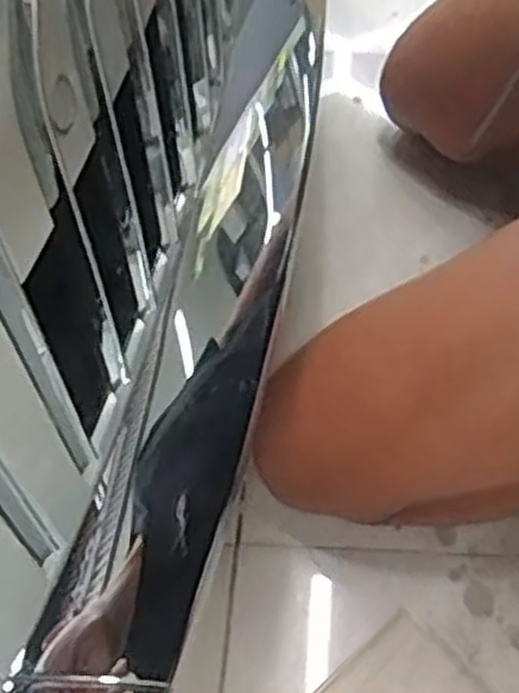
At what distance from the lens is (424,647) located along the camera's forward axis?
2.012 ft

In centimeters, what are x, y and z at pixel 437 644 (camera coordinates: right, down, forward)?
(13.3, 22.3, 61.4)

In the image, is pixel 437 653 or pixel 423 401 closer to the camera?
pixel 423 401

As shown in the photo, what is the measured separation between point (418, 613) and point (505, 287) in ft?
0.875

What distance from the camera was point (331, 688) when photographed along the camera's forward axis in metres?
0.599

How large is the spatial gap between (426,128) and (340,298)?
173mm

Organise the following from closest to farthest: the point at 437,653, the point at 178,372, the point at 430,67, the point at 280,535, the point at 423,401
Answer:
the point at 178,372 < the point at 423,401 < the point at 437,653 < the point at 280,535 < the point at 430,67

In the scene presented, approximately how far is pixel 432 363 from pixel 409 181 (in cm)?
40.4

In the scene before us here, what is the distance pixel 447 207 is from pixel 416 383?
1.267 feet

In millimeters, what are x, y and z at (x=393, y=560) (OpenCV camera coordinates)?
(106, 170, 659)

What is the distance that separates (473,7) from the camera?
75.6 centimetres

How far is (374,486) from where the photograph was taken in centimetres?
53.5

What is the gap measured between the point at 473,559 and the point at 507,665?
0.084 m

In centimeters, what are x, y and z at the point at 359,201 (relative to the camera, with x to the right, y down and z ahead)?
(10.2, -14.5, 86.4)

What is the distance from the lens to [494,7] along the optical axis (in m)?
0.740

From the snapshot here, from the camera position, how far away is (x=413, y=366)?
0.531 metres

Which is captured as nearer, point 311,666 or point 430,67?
point 311,666

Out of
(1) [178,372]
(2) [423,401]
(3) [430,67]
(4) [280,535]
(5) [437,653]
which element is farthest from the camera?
(3) [430,67]

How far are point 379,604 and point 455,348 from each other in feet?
0.753

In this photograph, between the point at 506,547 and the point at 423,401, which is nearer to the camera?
the point at 423,401

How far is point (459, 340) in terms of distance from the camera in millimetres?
518

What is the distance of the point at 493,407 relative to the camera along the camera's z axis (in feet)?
1.631

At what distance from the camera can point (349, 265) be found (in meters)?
0.827
